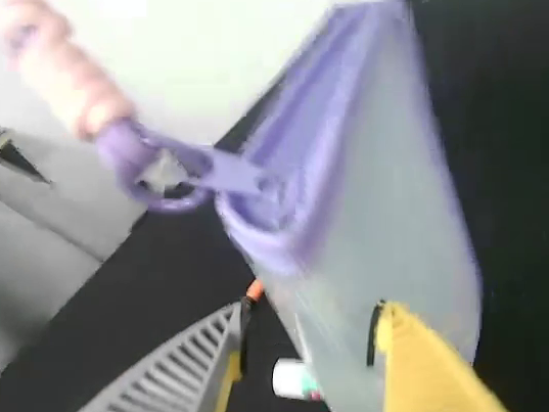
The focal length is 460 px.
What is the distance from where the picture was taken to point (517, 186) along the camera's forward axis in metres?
0.34

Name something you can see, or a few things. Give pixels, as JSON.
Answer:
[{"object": "zipper ring", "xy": [163, 173]}]

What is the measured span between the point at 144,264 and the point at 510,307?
36.2 centimetres

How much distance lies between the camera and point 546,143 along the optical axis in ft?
1.17

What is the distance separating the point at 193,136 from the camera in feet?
5.99

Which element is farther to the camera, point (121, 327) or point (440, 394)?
point (121, 327)

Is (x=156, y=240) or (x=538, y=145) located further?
(x=156, y=240)

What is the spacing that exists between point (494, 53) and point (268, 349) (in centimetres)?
35.4

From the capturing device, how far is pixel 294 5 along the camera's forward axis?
0.95 m

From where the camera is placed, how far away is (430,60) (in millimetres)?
504

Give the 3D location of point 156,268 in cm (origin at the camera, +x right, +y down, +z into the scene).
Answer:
(-12.5, 6.6, 49.5)

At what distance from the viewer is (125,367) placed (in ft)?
1.38

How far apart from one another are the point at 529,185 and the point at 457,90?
0.14m

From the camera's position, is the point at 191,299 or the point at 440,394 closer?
the point at 440,394

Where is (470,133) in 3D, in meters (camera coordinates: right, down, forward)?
(0.169, -0.063, 0.403)

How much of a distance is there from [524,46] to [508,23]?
52 mm

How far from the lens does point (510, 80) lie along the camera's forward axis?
1.383 feet

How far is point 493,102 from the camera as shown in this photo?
0.41 meters
